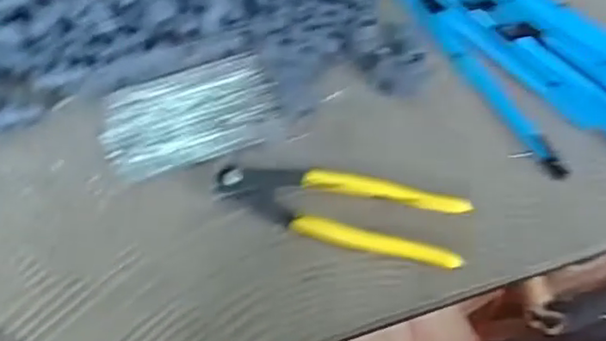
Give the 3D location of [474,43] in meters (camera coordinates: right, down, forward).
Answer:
(0.131, -0.097, 0.471)

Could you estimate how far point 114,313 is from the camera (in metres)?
0.383

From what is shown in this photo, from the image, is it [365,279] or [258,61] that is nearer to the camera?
[365,279]

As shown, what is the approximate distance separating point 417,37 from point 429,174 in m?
0.109

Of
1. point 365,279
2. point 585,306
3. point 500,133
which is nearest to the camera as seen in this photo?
point 365,279

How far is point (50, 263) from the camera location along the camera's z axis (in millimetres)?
406

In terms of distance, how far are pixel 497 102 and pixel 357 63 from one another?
105 millimetres

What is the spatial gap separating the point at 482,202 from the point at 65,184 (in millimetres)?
283

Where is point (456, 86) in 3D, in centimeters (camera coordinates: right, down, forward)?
(11.2, -6.1, 45.4)

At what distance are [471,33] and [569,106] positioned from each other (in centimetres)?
9.2

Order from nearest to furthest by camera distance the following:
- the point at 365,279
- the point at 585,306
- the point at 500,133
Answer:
the point at 365,279 < the point at 500,133 < the point at 585,306

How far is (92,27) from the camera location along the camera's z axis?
0.478 metres

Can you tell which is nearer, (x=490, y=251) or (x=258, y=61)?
(x=490, y=251)

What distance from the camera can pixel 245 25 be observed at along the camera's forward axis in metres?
0.470

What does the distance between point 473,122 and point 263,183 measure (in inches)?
6.10

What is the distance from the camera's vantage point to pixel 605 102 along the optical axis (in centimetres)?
43.6

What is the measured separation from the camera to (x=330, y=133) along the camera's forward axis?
0.438 m

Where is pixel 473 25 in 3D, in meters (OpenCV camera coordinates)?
(0.132, -0.112, 0.477)

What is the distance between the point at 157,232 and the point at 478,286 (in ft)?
0.685

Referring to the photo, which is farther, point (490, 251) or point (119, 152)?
point (119, 152)

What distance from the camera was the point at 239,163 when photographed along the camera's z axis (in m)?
0.426

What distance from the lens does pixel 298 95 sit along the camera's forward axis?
449 mm

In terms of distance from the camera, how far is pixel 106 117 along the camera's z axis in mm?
451
